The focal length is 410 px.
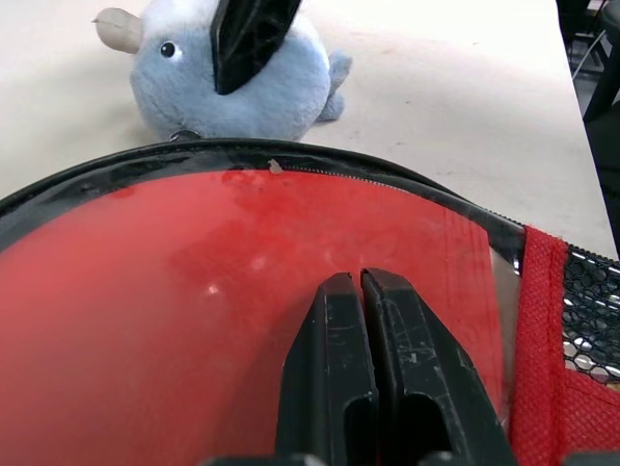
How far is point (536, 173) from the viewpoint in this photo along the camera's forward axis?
0.693ft

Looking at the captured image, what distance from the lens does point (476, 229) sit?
0.128m

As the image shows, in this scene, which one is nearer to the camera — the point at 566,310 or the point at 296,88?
the point at 566,310

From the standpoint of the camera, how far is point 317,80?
0.562 ft

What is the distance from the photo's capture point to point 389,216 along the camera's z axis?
0.130 m

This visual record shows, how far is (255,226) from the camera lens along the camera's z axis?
12.6cm

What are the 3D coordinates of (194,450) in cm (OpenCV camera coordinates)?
(-2.4, 4.6, 8.5)

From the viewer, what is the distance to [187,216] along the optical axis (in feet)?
0.419

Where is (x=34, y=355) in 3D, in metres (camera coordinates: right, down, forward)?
(-0.066, 0.029, 0.097)

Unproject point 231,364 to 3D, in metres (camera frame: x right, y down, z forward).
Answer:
(-0.018, 0.031, 0.095)

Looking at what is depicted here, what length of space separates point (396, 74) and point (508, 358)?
0.230m

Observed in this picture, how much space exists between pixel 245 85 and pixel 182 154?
0.131 feet

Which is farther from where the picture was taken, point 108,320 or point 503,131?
point 503,131

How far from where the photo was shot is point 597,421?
87mm

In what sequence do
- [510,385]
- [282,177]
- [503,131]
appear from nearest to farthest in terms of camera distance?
[510,385], [282,177], [503,131]

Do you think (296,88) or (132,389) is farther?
(296,88)

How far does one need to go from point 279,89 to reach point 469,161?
11.2cm

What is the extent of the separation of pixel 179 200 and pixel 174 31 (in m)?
0.069

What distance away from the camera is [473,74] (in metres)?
0.286

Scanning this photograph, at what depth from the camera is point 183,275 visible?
113 mm

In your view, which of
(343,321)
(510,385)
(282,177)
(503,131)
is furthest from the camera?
(503,131)

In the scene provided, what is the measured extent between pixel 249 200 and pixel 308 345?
7.3 cm

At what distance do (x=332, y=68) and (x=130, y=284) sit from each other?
0.147 metres
